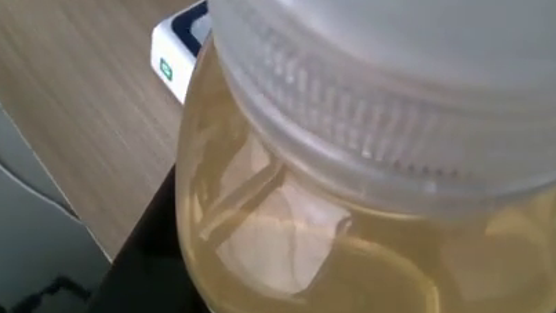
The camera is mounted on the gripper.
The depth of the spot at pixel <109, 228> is thirty-five centimetres.
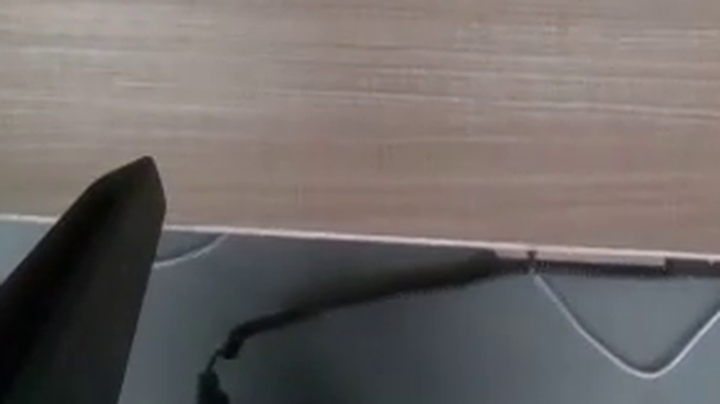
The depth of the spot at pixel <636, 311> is one hundred one centimetres.
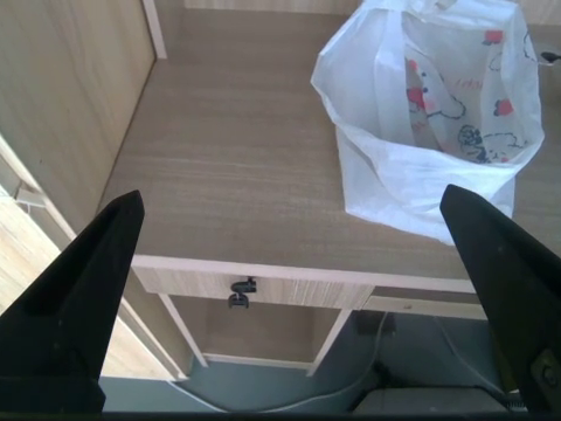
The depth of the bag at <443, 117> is fifty-one centimetres.
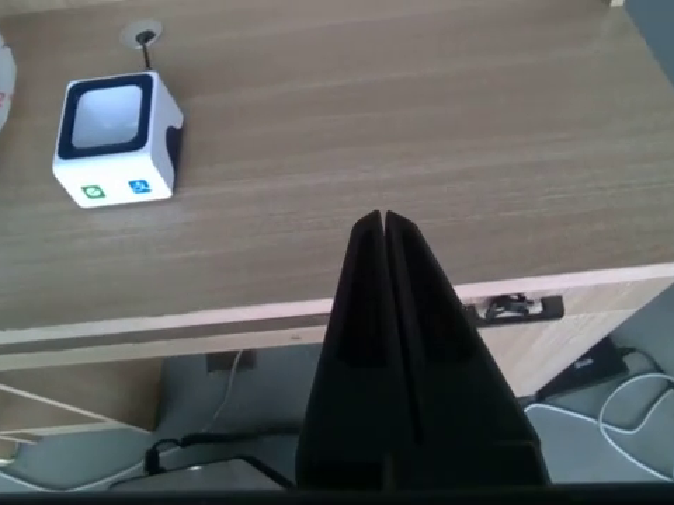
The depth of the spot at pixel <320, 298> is thirty-seven centimetres.
